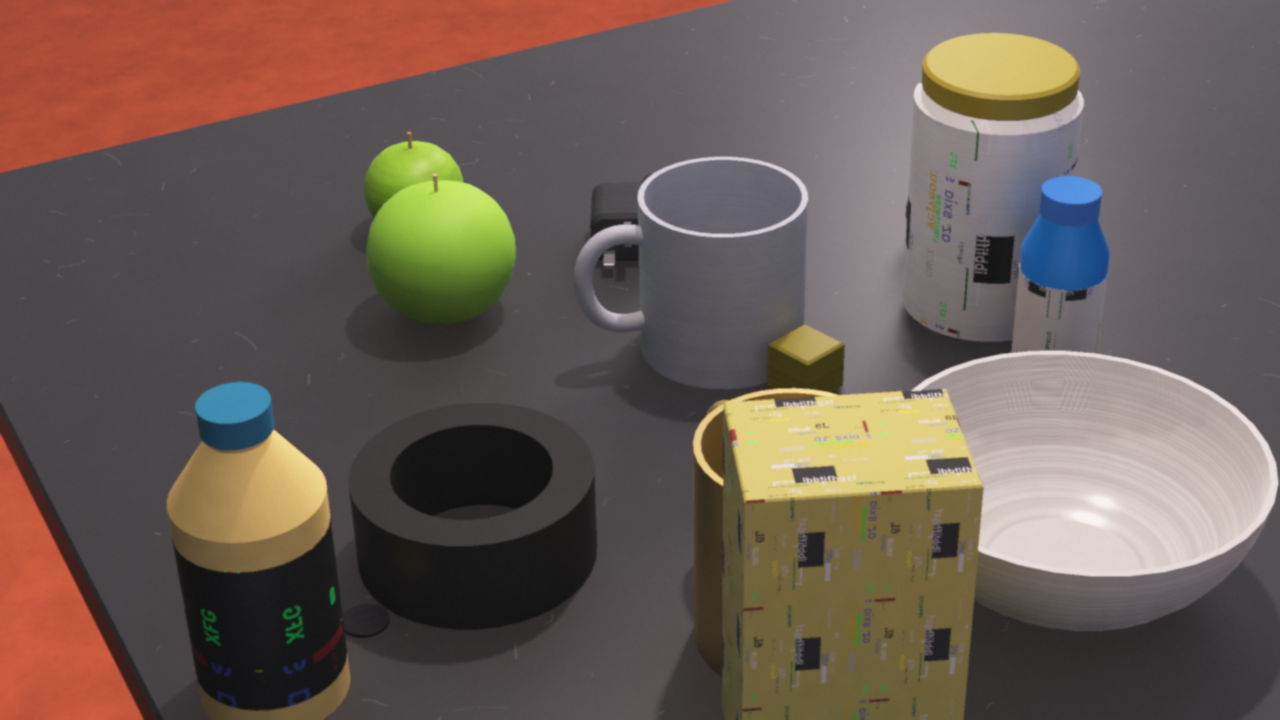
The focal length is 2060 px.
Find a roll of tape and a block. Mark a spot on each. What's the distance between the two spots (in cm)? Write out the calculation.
Roll of tape: pixel (476, 554), depth ≈ 91.2 cm
Block: pixel (806, 361), depth ≈ 106.8 cm
Gap in the image plane ≈ 18.1 cm
Depth gap = 106.8 − 91.2 = 15.6 cm
Straight-line distance = √(gap in the image plane² + depth gap²) = √(18.1² + 15.6²) = 23.9 cm
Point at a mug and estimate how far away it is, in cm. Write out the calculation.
Pixel: (710, 278)
Opposite edges: (575, 268), (805, 275)
Span in the image = √((805 − 575)² + (275 − 268)²) = 230 px
True span ≈ 12.1 cm
Depth = focal length × true span ÷ span in the image = 2060 × 12.1 ÷ 230 = 108.4 cm
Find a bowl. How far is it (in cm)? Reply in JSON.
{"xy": [1105, 486], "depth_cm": 99.6}
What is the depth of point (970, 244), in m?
1.09
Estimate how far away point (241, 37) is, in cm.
309.2
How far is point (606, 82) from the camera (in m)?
1.43
